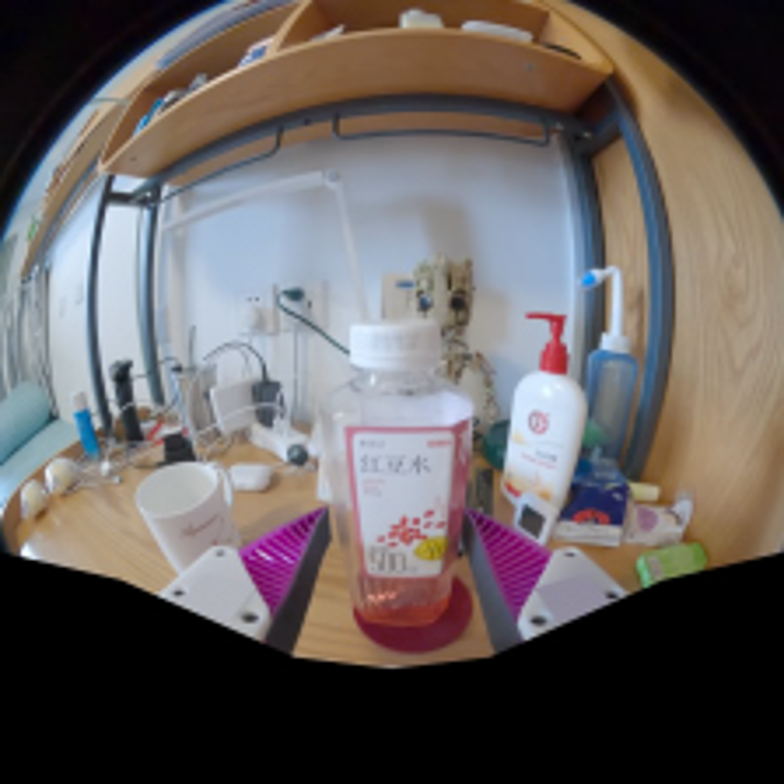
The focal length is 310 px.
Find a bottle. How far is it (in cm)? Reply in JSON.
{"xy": [397, 439], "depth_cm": 11.6}
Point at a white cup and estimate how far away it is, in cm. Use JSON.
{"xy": [190, 509], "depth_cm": 15.4}
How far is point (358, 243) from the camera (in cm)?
43.7
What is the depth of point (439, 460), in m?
0.12
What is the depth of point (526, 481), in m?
0.26
